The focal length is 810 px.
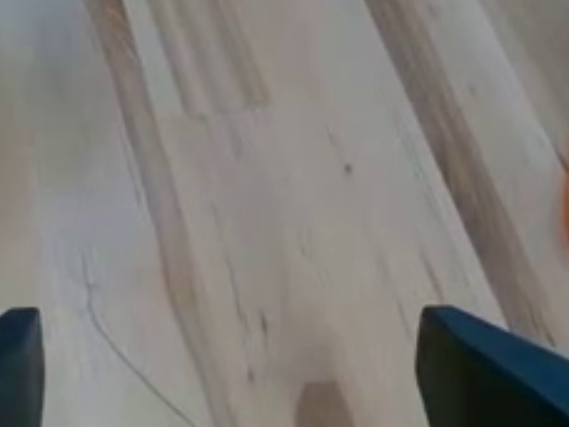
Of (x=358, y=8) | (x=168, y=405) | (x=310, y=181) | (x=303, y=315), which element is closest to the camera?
(x=168, y=405)

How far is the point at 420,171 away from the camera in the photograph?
0.277 meters

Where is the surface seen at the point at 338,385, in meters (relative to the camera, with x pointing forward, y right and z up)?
(0.238, 0.015, -0.049)

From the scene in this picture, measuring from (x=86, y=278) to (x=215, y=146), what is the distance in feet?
0.203

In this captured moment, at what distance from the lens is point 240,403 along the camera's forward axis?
22.9cm

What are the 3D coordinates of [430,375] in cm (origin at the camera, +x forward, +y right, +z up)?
(10.6, 1.8, -2.0)

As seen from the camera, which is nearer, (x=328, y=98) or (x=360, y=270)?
(x=360, y=270)

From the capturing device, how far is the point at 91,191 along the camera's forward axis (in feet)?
0.806

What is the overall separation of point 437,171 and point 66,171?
0.122 meters

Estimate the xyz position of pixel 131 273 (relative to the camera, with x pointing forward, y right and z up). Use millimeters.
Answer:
(238, -46, -18)

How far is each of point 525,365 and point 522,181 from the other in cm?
20.4

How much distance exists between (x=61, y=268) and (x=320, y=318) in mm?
78

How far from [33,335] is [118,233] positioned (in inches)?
5.94

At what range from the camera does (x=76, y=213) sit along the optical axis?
0.791ft

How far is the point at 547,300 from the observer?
0.266m

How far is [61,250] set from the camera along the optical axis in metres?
0.235

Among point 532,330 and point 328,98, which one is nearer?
point 532,330

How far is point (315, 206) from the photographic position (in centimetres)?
26.2

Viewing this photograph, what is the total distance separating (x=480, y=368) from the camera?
0.304ft

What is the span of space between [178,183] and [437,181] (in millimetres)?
86

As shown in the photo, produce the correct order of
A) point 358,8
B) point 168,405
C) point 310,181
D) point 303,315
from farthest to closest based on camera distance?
1. point 358,8
2. point 310,181
3. point 303,315
4. point 168,405

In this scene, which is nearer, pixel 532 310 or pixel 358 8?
pixel 532 310

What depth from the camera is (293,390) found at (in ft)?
0.769
